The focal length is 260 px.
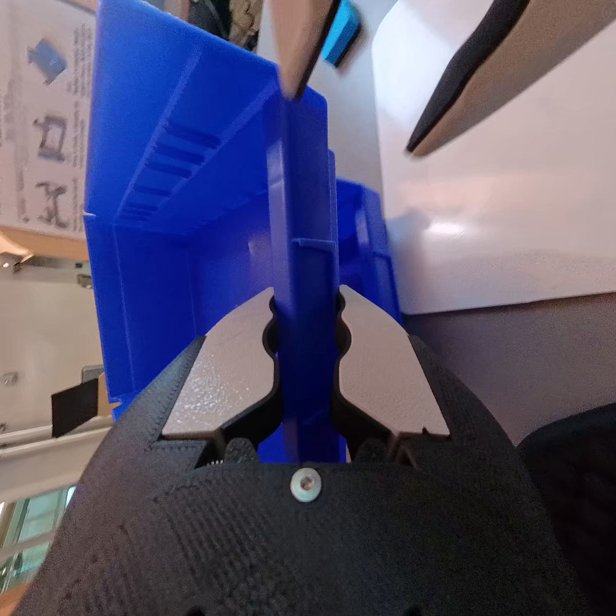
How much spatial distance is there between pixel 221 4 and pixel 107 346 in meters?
2.567

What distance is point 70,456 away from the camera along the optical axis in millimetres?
3910

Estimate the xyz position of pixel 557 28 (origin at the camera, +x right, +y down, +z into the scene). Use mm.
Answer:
(50, -56, 52)

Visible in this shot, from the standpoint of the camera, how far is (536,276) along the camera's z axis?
0.574 feet

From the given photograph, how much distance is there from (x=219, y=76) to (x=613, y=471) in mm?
262

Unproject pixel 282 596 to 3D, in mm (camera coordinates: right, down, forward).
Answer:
(-4, 42, 38)

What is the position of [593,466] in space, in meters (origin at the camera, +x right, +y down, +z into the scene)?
(0.157, 0.087, 0.142)

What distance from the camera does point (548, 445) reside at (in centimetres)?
15.9

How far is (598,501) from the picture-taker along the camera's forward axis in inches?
5.50

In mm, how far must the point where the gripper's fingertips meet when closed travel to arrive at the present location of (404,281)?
148

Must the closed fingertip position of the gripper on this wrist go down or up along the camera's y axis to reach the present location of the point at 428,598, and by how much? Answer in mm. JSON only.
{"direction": "down", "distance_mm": 51}

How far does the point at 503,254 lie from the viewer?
19.0cm

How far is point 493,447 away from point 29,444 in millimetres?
5803

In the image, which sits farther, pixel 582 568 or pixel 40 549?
pixel 40 549

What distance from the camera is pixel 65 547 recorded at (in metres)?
0.045

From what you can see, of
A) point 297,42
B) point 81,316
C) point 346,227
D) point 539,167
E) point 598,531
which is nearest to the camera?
point 297,42

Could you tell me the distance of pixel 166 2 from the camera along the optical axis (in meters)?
1.748

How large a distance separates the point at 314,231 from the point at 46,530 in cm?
675.8

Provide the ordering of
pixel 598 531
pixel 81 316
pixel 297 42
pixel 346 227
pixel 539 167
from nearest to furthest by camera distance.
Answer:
pixel 297 42
pixel 598 531
pixel 539 167
pixel 346 227
pixel 81 316

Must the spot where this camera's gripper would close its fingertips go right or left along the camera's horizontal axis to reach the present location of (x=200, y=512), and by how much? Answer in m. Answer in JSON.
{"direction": "left", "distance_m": 0.019}

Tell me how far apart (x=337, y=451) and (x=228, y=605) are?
0.096 m

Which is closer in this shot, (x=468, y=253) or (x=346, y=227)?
(x=468, y=253)

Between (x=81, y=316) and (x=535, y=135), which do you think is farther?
(x=81, y=316)

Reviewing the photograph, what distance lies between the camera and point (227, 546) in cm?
4.2

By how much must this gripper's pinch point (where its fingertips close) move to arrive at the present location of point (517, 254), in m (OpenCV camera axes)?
(0.149, -0.029, 0.039)

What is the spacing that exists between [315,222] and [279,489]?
0.310ft

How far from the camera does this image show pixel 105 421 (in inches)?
165.45
